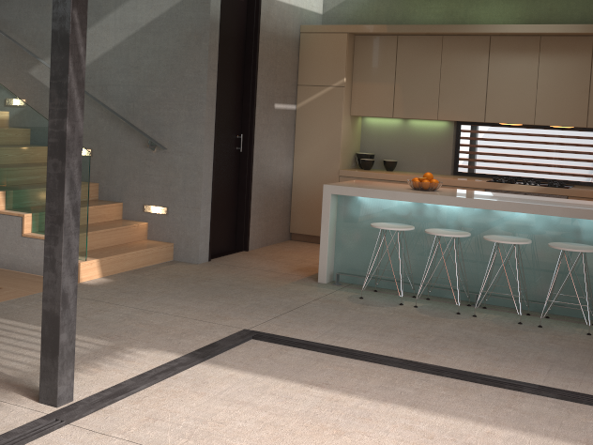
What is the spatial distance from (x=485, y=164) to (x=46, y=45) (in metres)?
5.13

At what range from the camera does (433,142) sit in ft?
32.0

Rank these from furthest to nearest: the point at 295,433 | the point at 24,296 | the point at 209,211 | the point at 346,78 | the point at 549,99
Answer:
the point at 346,78, the point at 549,99, the point at 209,211, the point at 24,296, the point at 295,433

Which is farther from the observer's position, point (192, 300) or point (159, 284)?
point (159, 284)

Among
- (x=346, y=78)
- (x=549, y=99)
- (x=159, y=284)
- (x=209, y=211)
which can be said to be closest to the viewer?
(x=159, y=284)

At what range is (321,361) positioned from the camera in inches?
209

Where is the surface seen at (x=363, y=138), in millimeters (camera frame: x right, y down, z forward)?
(818, -1030, 10134)

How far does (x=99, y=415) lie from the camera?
4175 millimetres

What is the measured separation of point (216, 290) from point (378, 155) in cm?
372

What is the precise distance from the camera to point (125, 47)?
8312 mm

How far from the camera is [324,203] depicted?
7537mm

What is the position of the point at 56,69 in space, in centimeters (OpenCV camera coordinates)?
(-118, -75, 399)

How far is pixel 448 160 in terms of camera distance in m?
9.71

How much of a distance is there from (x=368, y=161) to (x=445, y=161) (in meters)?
0.89

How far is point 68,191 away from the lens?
13.3ft

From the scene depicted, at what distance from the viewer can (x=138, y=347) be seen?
528 centimetres

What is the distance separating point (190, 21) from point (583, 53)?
405cm

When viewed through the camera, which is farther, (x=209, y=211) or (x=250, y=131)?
(x=250, y=131)

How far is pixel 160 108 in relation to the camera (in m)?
8.19

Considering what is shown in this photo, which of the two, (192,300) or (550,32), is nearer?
(192,300)

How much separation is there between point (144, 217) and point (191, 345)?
321cm

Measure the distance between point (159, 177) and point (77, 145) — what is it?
13.8ft

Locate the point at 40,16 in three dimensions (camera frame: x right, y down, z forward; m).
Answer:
(-2.77, -2.23, 8.75)
